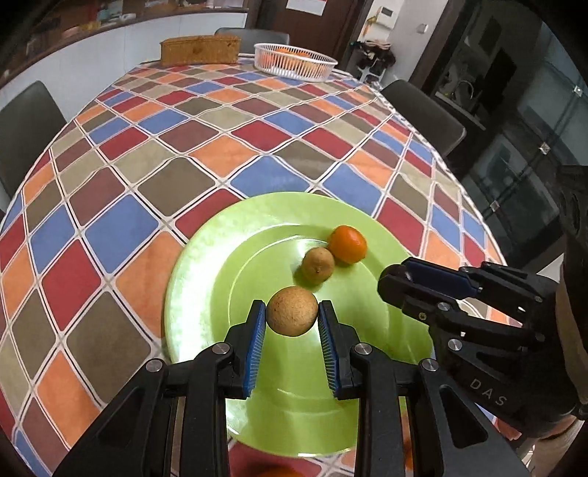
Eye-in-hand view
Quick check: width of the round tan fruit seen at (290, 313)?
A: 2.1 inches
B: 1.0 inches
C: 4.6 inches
B: 1.0 inches
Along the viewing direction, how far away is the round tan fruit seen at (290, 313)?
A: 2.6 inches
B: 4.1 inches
B: 4.1 inches
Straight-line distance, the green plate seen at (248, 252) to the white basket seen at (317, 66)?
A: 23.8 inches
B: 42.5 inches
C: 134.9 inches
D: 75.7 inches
A: 23.8 inches
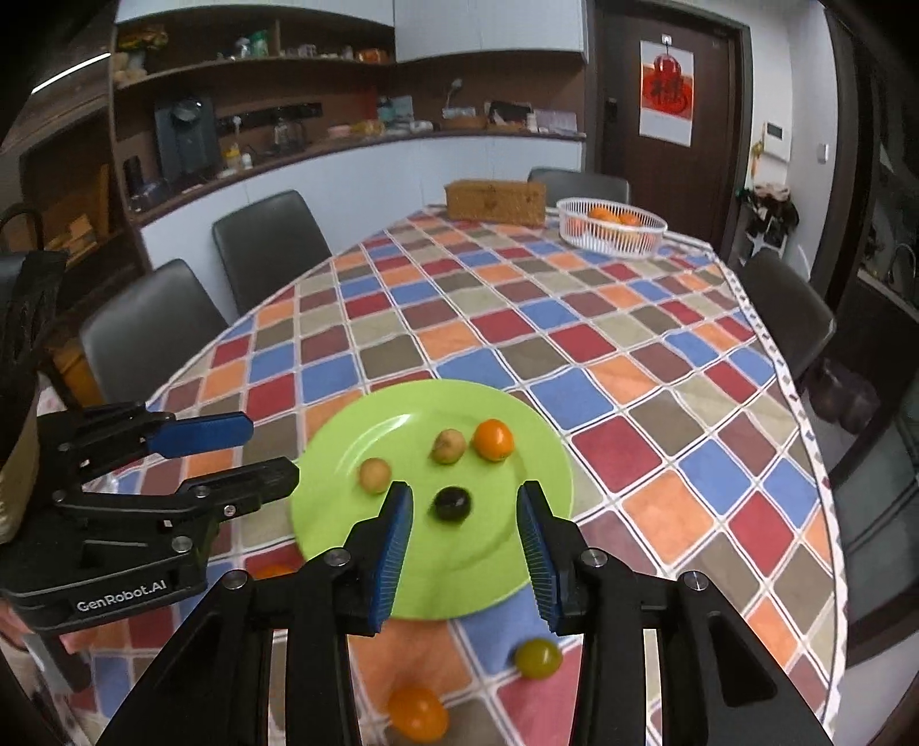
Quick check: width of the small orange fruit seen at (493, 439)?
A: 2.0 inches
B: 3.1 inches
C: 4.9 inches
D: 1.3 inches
D: 1.3 inches
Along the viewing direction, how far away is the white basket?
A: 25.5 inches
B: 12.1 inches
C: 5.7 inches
A: 25.5 inches
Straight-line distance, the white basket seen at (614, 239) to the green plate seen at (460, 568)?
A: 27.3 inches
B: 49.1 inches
A: 27.3 inches
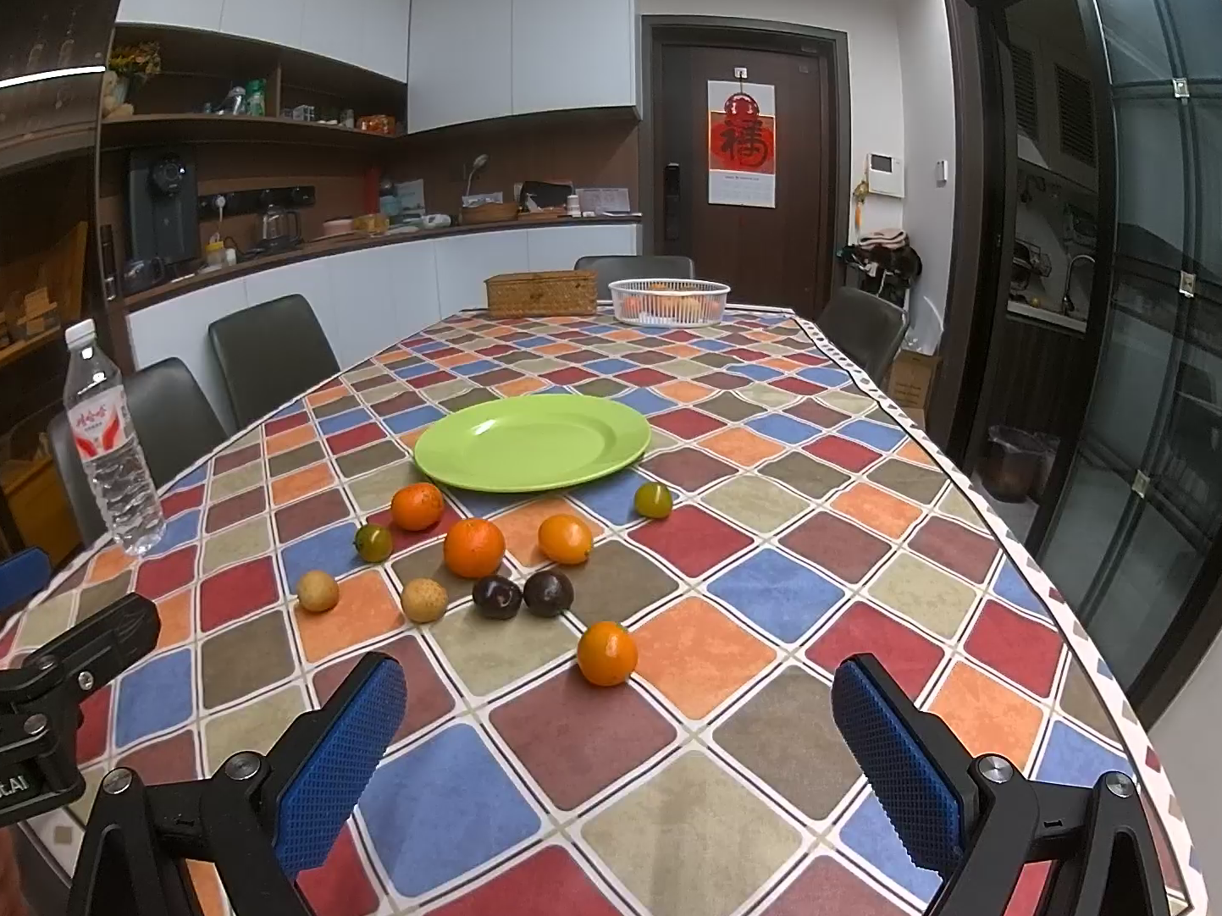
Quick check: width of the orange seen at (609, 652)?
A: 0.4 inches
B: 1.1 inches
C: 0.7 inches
B: 1.1 inches
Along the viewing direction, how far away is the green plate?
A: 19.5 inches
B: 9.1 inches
A: 19.5 inches
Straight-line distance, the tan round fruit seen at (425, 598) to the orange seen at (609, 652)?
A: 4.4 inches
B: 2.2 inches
A: 4.4 inches
